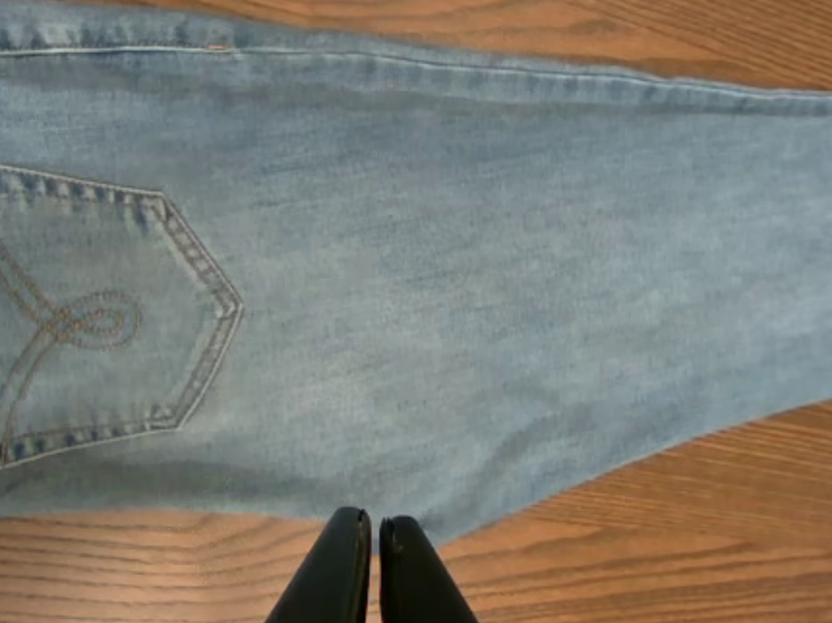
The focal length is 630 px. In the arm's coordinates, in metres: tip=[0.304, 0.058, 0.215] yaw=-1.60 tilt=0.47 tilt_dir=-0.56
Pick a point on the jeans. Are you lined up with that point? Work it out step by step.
Jeans: at (198, 260)
Spot straight below the gripper: (265, 358)
Offset right in the picture ≈ -0.032 m
Offset up in the picture ≈ 0.048 m
Picture right, in the arm's axes = (cos(yaw), sin(yaw)) = (cos(-1.60), sin(-1.60)) = (-0.029, -1.000)
Picture up, in the arm's axes = (-sin(yaw), cos(yaw)) = (1.000, -0.029)
Move = offset right × picture right + offset up × picture up = -0.032 × (-0.029, -1.000) + 0.048 × (1.000, -0.029) = (0.049, 0.031) m
New position = tip + move = (0.304, 0.058) + (0.049, 0.031) = (0.353, 0.089) m
Length of the move = √(0.049² + 0.031²) = 0.058 m
Lined up (within 0.02 m)? 0.058 ≥ 0.02, so no
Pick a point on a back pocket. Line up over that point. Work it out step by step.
Back pocket: at (39, 295)
Spot straight below the gripper: (265, 358)
Offset right in the picture ≈ -0.102 m
Offset up in the picture ≈ 0.032 m
Picture right, in the arm's axes = (cos(yaw), sin(yaw)) = (cos(-1.60), sin(-1.60)) = (-0.029, -1.000)
Picture up, in the arm's axes = (-sin(yaw), cos(yaw)) = (1.000, -0.029)
Move = offset right × picture right + offset up × picture up = -0.102 × (-0.029, -1.000) + 0.032 × (1.000, -0.029) = (0.035, 0.101) m
New position = tip + move = (0.304, 0.058) + (0.035, 0.101) = (0.339, 0.159) m
Length of the move = √(0.035² + 0.101²) = 0.107 m
Lined up before the move (within 0.02 m)? 0.107 ≥ 0.02, so no
